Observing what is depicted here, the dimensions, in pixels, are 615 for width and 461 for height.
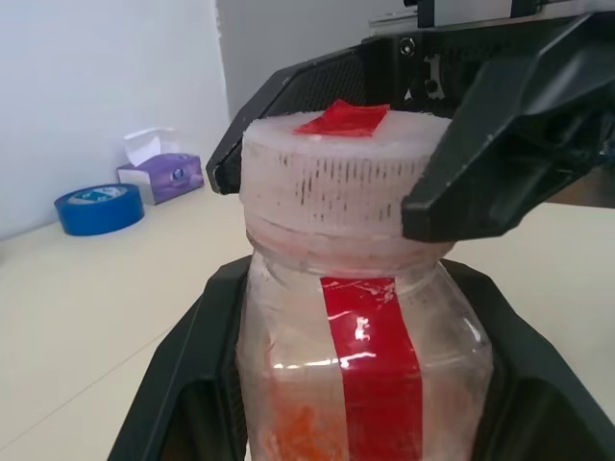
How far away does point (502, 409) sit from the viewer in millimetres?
60

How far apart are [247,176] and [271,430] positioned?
43mm

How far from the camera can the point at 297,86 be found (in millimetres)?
91

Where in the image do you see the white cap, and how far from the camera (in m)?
(336,182), 0.056 m

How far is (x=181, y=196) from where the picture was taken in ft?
2.21

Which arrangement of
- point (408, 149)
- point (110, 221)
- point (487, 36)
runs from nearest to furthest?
point (408, 149) < point (487, 36) < point (110, 221)

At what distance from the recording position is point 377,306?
60 mm

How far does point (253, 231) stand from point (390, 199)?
0.079 ft

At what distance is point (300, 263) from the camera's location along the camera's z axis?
0.205 feet

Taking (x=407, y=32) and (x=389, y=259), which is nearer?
(x=389, y=259)

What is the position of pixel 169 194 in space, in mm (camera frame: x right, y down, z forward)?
(-239, -66, 654)

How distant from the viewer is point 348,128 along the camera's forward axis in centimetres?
6.3

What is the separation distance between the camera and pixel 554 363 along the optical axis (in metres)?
0.06

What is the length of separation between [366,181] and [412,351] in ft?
0.09

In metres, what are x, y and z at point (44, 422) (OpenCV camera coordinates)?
(-0.174, 0.125, 0.247)

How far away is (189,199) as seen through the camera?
2.154 ft

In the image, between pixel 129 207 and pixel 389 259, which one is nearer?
pixel 389 259

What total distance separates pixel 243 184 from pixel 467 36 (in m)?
0.08
